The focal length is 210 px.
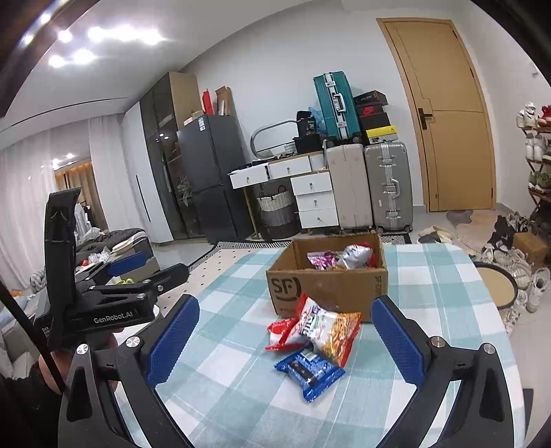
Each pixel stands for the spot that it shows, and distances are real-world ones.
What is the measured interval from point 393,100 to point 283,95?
1397mm

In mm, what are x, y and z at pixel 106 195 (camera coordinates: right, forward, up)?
(-3275, 2792, 784)

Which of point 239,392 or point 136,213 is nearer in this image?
point 239,392

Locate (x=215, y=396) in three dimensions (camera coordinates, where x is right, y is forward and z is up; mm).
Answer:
(-118, 273, -271)

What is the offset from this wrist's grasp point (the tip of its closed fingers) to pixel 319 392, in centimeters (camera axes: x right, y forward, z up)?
(5.0, 12.0, -19.2)

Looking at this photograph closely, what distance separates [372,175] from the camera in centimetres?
177.9

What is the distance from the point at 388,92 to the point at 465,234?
179.9 cm

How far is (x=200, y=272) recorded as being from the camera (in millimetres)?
2111

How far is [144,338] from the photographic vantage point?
0.063 m

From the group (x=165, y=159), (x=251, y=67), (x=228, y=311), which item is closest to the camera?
(x=228, y=311)

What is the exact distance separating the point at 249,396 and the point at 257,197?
95.23 inches

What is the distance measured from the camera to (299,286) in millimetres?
391

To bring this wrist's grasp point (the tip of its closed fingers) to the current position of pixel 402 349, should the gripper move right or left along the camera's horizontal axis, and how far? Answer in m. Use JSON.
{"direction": "right", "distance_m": 0.049}

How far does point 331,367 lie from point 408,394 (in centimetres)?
13.3

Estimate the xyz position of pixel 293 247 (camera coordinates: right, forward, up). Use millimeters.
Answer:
(22, 543, -23)

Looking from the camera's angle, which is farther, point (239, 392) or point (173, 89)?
point (173, 89)

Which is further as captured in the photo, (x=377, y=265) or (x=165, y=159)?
(x=165, y=159)

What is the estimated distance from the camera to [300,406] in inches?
9.45

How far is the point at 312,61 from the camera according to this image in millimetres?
2001

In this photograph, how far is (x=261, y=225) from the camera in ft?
9.774

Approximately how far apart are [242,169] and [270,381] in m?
2.401

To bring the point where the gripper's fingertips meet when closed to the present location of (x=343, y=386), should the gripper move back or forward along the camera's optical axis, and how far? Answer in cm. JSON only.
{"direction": "forward", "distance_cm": 12.5}

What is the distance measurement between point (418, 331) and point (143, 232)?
8.336 feet

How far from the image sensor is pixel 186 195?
307.3 cm

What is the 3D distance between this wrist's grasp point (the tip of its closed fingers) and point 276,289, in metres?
0.296

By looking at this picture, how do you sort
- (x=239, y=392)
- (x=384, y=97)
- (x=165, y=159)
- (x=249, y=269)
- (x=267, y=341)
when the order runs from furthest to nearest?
(x=165, y=159) → (x=384, y=97) → (x=249, y=269) → (x=267, y=341) → (x=239, y=392)

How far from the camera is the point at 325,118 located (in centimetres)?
181.2
